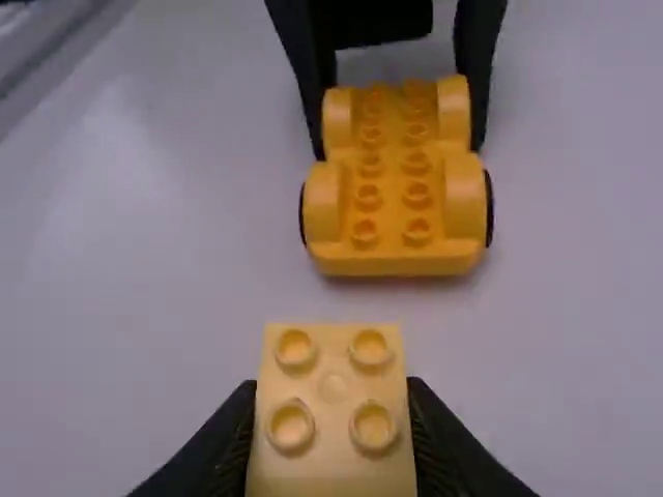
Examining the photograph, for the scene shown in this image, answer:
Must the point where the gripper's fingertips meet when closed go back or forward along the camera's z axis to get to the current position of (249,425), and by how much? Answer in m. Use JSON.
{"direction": "back", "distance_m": 0.018}

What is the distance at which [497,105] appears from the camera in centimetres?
19.4

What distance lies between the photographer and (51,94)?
282mm

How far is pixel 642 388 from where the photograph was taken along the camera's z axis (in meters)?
0.108

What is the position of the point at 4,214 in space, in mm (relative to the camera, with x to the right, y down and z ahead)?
(-166, -20, 204)

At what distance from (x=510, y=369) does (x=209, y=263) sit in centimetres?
11.3

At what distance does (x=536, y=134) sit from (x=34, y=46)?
0.335m

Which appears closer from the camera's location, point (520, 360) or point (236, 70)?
point (520, 360)

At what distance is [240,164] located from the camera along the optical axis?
0.198 m

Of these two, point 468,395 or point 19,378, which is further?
point 19,378

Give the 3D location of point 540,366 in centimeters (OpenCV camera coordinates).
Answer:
(6.0, 3.2, 11.6)

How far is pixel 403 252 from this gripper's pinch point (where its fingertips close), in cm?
5.3

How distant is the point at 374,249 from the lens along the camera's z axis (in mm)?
130

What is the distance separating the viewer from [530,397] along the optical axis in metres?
0.111

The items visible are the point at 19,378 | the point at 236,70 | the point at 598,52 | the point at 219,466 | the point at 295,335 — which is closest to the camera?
the point at 219,466

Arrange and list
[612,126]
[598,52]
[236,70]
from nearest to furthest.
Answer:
[612,126] < [598,52] < [236,70]

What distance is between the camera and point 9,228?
19.6cm

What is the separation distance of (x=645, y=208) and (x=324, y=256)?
0.381 feet

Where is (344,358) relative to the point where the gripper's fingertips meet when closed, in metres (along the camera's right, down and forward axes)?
(0.002, -0.010, 0.001)

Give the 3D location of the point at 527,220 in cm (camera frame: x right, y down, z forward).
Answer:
(7.2, -1.2, 14.9)

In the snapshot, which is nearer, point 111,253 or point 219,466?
point 219,466

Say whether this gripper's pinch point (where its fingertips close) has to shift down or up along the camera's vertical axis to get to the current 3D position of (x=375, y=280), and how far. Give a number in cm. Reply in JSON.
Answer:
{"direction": "up", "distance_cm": 2.5}

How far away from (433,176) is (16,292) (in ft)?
0.577

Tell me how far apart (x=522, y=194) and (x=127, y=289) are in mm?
159

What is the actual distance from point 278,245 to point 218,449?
104mm

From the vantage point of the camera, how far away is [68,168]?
0.723ft

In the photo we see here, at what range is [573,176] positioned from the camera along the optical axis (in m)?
0.159
